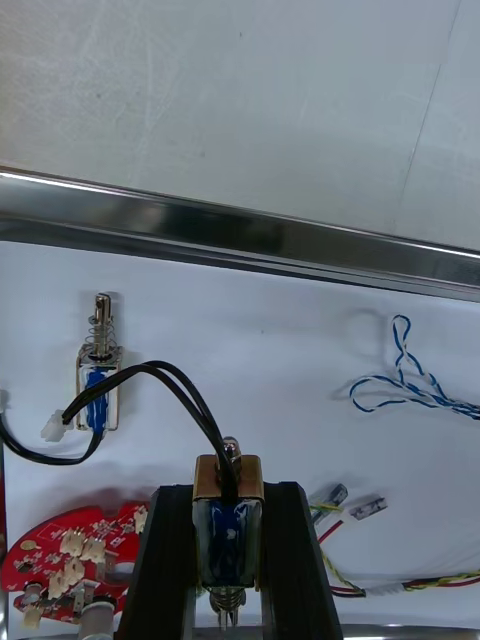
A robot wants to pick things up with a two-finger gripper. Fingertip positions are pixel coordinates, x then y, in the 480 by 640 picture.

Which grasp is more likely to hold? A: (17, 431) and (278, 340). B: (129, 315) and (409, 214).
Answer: A

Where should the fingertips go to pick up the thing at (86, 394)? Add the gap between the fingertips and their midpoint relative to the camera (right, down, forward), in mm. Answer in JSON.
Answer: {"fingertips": [[90, 305], [152, 439]], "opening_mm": 52, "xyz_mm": [-34, 22, 126]}

